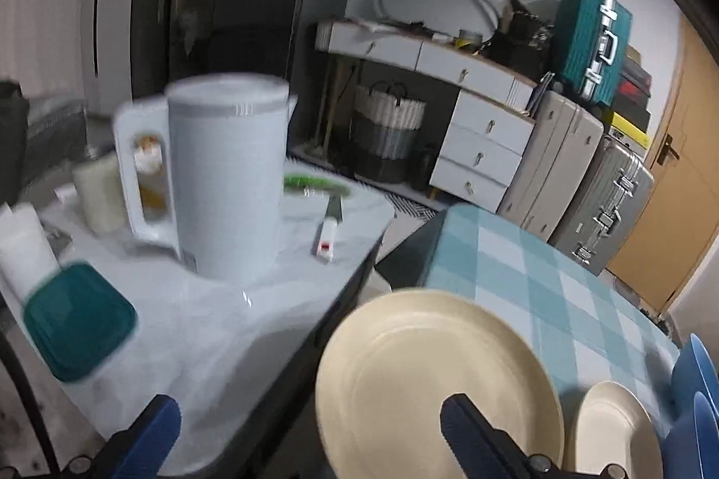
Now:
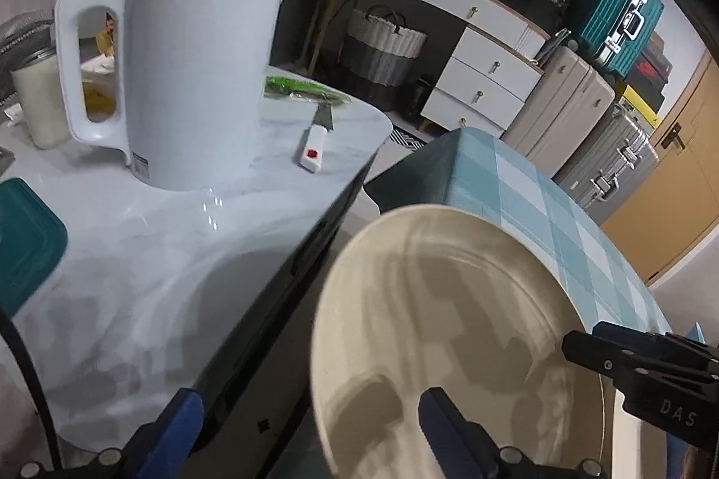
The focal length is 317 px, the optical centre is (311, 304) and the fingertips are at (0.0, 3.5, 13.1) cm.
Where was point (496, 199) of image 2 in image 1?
[473, 270]
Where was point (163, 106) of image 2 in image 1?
[205, 216]
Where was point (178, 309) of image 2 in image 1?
[224, 375]
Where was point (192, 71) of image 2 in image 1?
[226, 190]
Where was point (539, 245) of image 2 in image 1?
[513, 304]
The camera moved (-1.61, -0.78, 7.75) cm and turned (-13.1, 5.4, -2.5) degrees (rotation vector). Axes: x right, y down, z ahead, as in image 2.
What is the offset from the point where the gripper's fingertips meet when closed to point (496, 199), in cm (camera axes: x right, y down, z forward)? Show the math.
In image 1: (473, 270)
Lens distortion: too large to triangulate
Depth ≈ 24.7 cm
Right of the camera ≈ 17.2 cm
Down from the camera ≈ -9.9 cm
Offset = (right, down, depth) − fingertips = (17.2, -9.9, 24.7) − (0.0, 3.5, 13.1) = (17.2, -13.4, 11.6) cm
Would closing now pinch that exact spot? no
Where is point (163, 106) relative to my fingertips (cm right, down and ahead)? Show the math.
In image 1: (205, 216)
Lens distortion: too large to triangulate
Depth ≈ 19.9 cm
Right of the camera ≈ -12.0 cm
Down from the camera ≈ -16.2 cm
Offset = (right, down, depth) − fingertips = (-12.0, -16.2, 19.9) − (0.0, 3.5, 13.1) = (-12.0, -19.7, 6.8) cm
Would closing now pinch that exact spot? no
